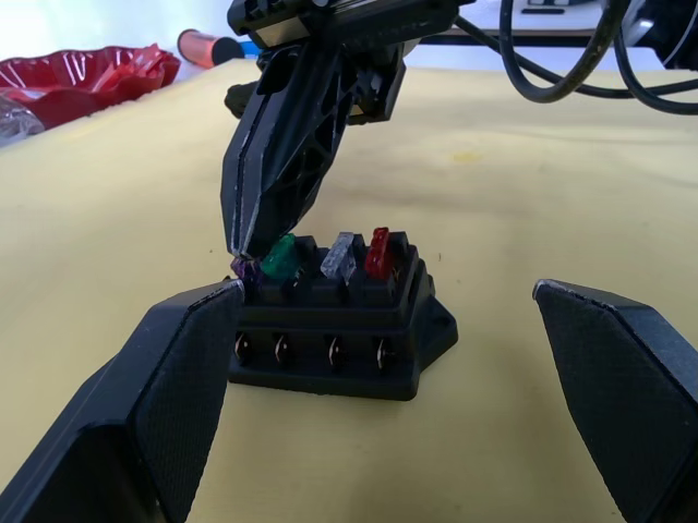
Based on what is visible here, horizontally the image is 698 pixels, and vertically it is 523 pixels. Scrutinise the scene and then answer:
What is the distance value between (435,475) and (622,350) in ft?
0.192

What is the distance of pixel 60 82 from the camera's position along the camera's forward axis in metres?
0.544

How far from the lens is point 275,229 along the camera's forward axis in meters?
0.139

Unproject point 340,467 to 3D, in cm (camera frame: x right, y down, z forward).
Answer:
(-0.1, 5.4, 11.2)

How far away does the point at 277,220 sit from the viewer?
5.46 inches

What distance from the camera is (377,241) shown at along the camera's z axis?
0.431 ft

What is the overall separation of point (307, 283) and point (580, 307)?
78mm

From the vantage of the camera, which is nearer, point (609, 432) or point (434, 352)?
point (609, 432)

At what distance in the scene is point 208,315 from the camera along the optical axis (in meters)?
0.080

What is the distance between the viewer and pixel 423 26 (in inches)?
5.47

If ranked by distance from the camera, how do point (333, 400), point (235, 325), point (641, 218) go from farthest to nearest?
point (641, 218), point (333, 400), point (235, 325)

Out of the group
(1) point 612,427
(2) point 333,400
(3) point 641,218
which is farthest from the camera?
(3) point 641,218

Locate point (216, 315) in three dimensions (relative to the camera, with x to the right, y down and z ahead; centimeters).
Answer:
(-2.5, 1.1, 8.5)

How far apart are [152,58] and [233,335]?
0.547 meters

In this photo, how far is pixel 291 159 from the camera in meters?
0.134

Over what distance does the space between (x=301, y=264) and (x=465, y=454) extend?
73 millimetres

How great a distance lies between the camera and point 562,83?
0.492ft

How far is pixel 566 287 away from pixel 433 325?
2.30 inches

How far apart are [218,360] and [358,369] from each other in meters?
0.058

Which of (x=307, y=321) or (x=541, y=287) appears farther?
(x=307, y=321)

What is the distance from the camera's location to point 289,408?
131 millimetres

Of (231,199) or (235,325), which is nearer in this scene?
(235,325)

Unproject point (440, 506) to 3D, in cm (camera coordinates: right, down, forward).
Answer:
(2.2, 5.8, 10.1)
